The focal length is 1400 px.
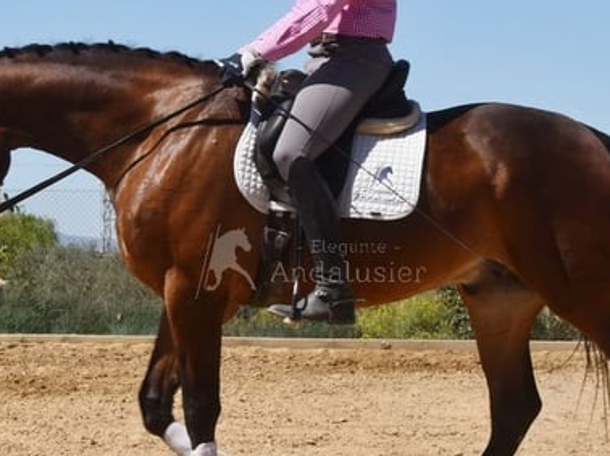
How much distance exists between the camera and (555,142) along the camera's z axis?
21.7 feet

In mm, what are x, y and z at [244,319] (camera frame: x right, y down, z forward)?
(-711, 1080, 16508)

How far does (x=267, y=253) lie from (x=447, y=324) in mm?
10284

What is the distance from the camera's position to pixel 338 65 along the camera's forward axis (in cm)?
658

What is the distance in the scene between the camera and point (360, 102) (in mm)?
6587

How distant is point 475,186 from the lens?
657 centimetres

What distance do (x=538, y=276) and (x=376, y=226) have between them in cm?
79

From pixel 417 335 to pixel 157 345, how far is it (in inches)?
380

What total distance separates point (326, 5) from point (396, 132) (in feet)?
2.35

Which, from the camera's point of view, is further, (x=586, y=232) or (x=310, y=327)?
(x=310, y=327)

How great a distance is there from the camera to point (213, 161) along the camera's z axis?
6.69 m

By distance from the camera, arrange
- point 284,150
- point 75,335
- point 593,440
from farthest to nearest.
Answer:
point 75,335 > point 593,440 > point 284,150

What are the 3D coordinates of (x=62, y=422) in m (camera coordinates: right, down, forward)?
(-1.78, 1.43, 10.32)

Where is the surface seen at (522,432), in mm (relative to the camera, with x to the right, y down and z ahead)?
(1089, 1028, 7040)

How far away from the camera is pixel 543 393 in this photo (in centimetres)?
1191

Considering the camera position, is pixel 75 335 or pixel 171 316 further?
pixel 75 335

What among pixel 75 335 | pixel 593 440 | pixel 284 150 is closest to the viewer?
pixel 284 150

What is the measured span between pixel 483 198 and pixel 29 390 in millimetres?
6422

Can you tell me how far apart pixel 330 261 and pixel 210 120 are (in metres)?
0.95

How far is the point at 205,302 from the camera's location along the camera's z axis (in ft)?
21.4

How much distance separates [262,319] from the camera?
54.6ft

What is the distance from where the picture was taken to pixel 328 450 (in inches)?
376

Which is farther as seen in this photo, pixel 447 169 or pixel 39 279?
pixel 39 279
